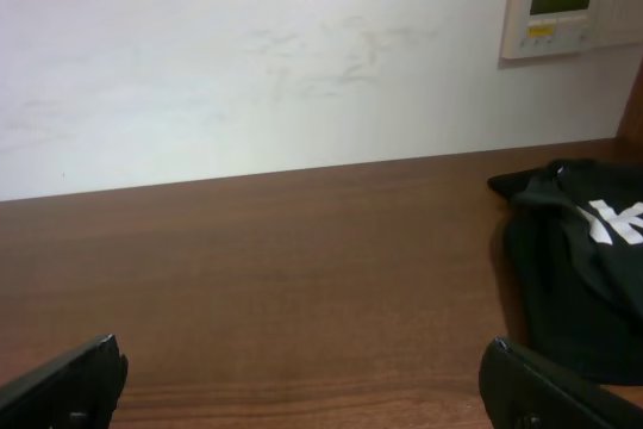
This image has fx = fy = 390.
Say the depth of the black garment at [603, 279]. Use cm. No need to be exact. Digits only. 33
Left or right of the gripper: the black garment at [603, 279]? right
